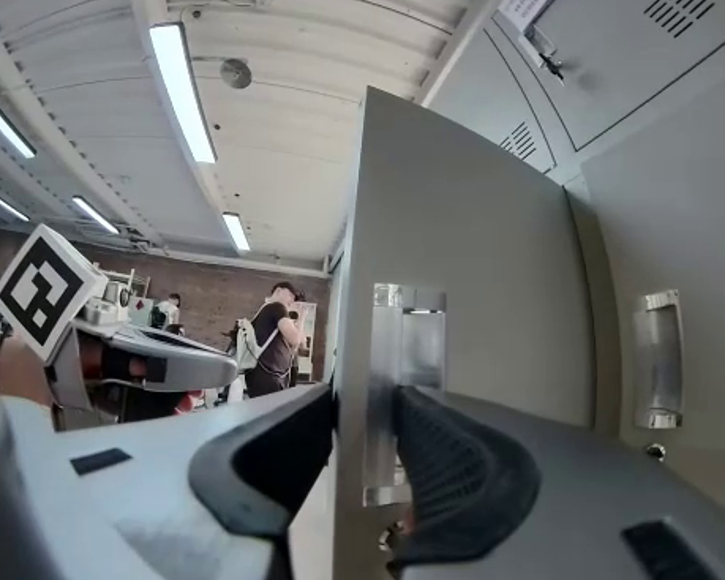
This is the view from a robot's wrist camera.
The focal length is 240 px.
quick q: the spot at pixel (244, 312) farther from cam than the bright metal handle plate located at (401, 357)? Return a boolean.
True

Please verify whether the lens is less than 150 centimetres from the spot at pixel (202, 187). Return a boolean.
False

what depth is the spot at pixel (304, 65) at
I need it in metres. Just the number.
1.191

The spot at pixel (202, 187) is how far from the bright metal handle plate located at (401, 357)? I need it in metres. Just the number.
3.102

